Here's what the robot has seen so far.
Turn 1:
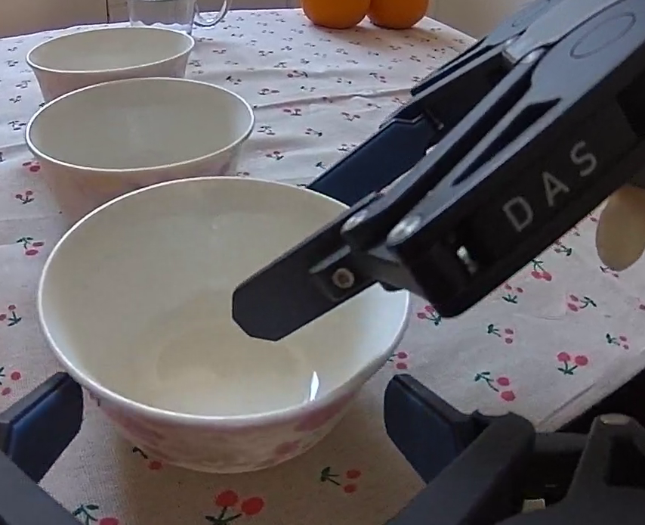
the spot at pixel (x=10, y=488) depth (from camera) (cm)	6.6
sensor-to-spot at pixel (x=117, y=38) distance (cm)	36.4
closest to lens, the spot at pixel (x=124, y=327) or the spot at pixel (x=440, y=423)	spot at pixel (x=440, y=423)
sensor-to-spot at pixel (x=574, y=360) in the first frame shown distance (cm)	22.5
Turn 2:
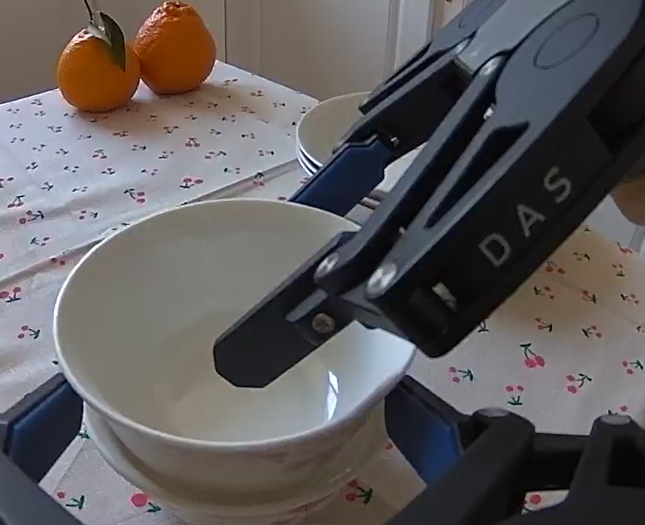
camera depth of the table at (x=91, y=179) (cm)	38.3
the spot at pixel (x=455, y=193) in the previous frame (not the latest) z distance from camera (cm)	10.1
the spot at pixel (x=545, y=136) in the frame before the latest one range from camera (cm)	9.3
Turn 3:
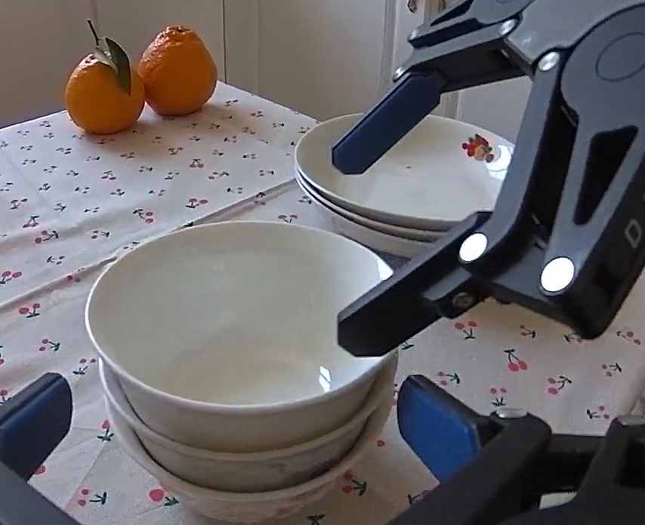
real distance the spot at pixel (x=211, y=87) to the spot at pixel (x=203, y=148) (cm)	10.2
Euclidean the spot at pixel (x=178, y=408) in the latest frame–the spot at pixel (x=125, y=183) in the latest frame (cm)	32.7
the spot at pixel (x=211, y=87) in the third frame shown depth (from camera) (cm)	55.8
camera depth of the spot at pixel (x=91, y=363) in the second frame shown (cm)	14.8
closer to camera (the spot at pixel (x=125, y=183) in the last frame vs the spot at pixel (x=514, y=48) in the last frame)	spot at pixel (x=514, y=48) in the last frame
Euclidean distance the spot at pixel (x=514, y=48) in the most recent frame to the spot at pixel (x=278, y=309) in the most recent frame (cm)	13.9
